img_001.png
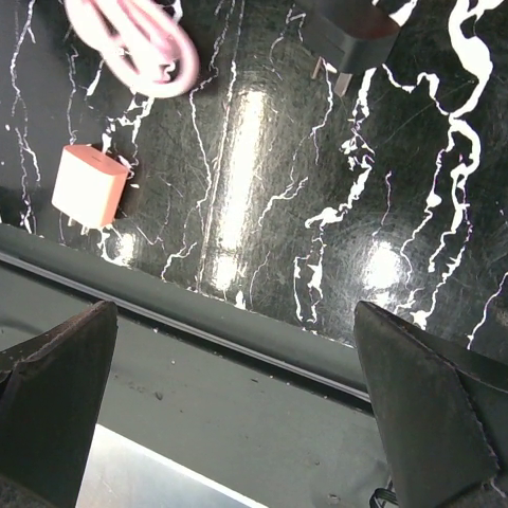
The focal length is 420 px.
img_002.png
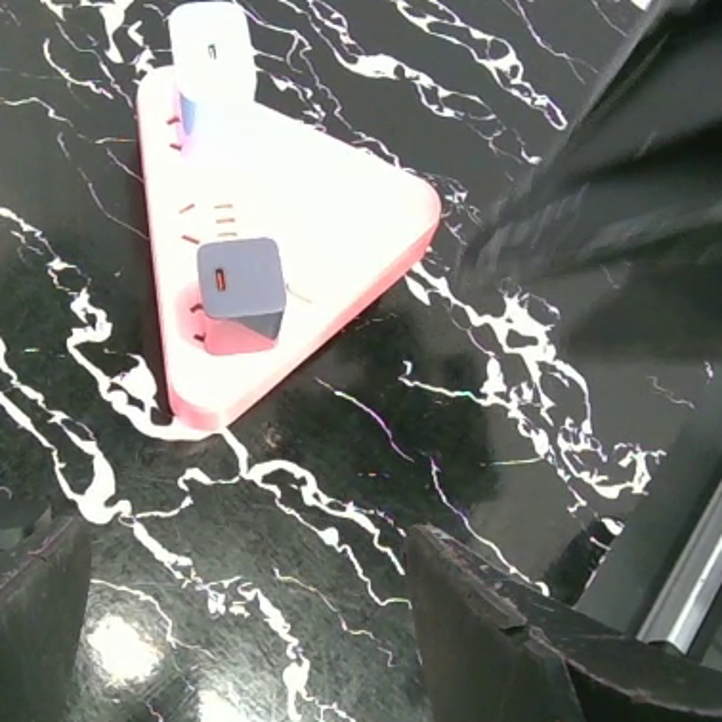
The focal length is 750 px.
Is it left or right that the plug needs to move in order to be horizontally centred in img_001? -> Left
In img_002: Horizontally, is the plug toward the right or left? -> Left
